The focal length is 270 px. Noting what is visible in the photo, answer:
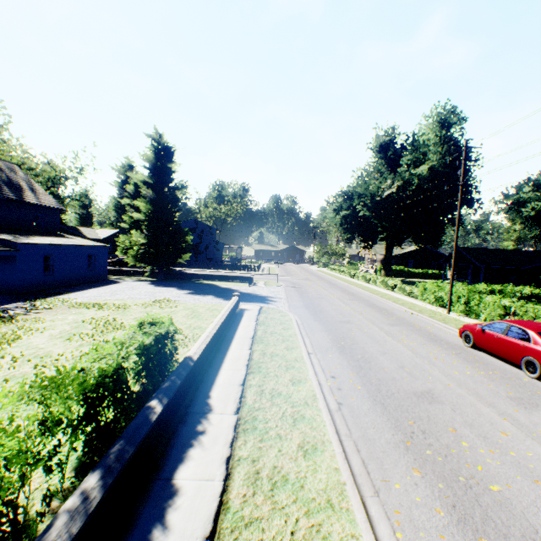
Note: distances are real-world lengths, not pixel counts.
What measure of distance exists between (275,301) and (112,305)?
35.6ft

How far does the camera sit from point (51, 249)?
20984 mm

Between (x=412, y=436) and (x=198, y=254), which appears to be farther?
(x=198, y=254)

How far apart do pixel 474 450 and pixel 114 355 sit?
7394 mm

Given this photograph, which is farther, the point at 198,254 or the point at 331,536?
the point at 198,254

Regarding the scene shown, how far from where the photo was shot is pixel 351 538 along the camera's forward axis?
355cm

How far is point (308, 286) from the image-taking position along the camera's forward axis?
3095 cm

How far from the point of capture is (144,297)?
19250mm

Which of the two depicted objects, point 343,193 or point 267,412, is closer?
point 267,412

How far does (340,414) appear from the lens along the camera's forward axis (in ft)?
21.3

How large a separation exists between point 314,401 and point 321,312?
36.6 ft

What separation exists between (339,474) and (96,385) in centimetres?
422

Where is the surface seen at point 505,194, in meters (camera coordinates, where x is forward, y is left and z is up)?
(45.81, -39.73, 12.81)

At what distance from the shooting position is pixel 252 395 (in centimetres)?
693

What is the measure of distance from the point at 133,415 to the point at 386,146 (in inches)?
1671

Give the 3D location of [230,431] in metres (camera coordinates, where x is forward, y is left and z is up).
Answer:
(5.52, 0.82, -3.28)

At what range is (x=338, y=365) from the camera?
937cm

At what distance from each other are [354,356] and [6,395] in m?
9.65

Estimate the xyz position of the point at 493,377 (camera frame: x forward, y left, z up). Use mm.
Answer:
(9086, -7482, -3592)

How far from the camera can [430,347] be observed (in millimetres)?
11914

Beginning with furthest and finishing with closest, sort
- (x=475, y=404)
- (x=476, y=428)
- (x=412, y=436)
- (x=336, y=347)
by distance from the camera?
(x=336, y=347) → (x=475, y=404) → (x=476, y=428) → (x=412, y=436)

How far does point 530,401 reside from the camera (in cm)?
763

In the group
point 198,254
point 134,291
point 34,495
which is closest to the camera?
point 34,495
